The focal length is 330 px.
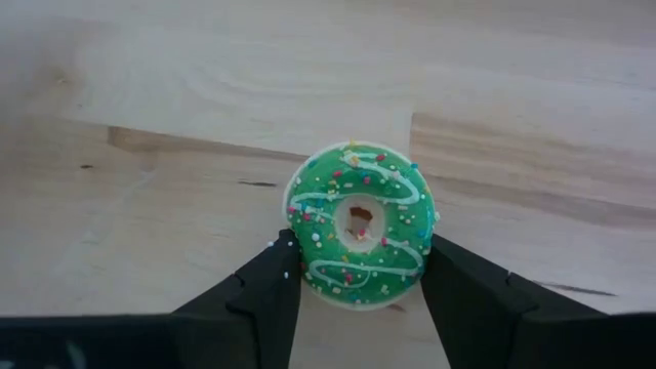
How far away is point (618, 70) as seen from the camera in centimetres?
12.2

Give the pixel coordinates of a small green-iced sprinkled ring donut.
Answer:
[358,222]

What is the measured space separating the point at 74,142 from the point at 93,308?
2.39 inches

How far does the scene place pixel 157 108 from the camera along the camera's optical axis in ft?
0.411

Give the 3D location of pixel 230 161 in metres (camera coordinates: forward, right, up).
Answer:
(0.120, -0.035, 0.009)

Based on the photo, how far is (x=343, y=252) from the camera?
3.67 inches

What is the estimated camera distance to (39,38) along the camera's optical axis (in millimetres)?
134

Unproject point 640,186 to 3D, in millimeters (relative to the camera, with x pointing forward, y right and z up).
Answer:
(113, 106, 0)

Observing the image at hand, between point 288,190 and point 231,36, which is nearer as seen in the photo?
point 288,190

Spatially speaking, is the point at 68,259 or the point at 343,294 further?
the point at 68,259

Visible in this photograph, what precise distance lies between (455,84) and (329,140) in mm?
51

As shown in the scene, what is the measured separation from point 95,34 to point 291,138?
9.3 cm

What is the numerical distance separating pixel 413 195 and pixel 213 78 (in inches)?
3.44

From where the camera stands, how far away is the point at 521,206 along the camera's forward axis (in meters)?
0.113

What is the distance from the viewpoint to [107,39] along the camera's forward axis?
0.434 feet

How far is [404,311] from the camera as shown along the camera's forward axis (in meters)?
0.107

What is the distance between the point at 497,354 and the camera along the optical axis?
6.5cm

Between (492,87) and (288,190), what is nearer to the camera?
(288,190)
